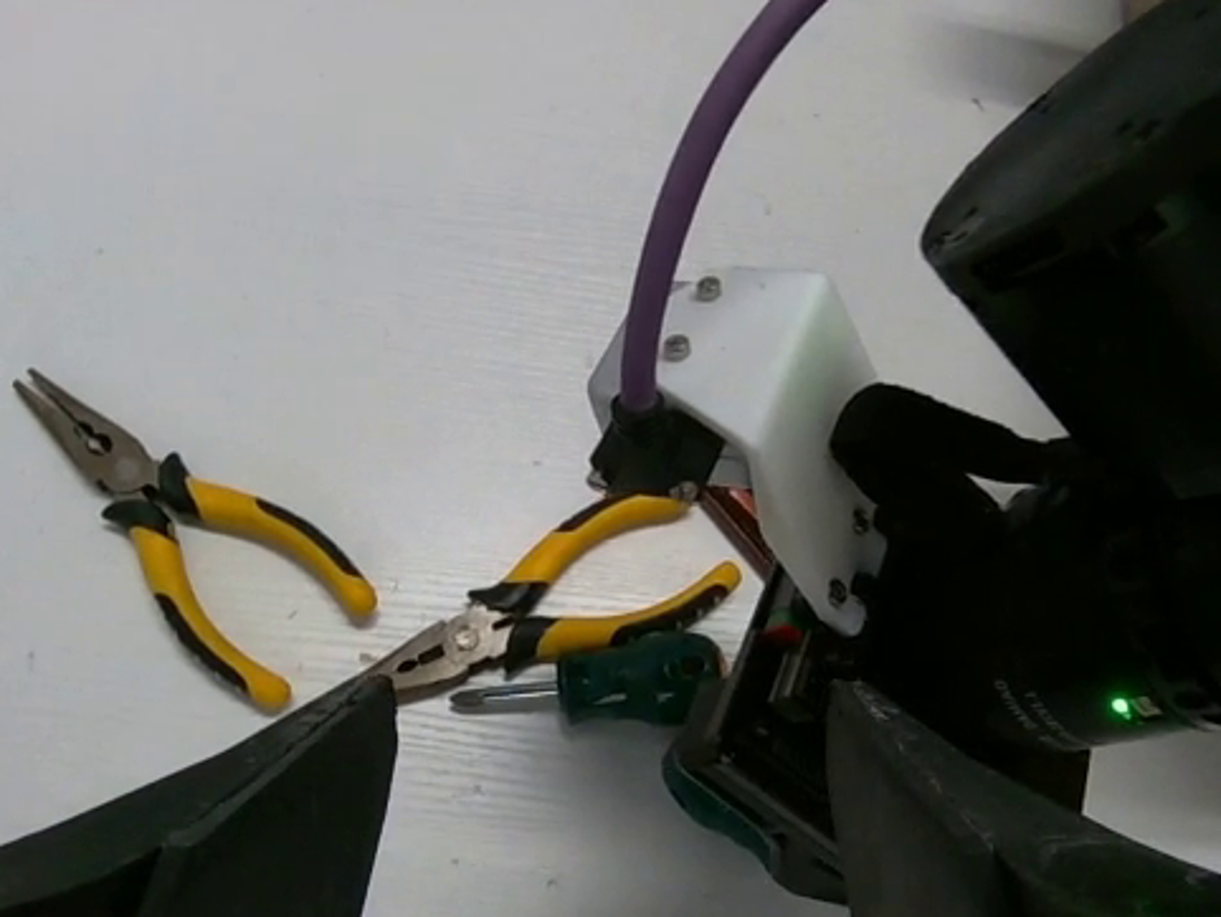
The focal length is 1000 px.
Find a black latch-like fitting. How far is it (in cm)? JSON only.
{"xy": [652, 452], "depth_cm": 20.5}
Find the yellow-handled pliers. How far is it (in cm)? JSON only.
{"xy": [150, 490], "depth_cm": 36.4}
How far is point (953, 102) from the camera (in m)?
0.499
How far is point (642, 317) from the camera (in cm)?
19.3
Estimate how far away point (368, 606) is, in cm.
35.8
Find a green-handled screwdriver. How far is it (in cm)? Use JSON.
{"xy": [647, 680], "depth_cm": 34.9}
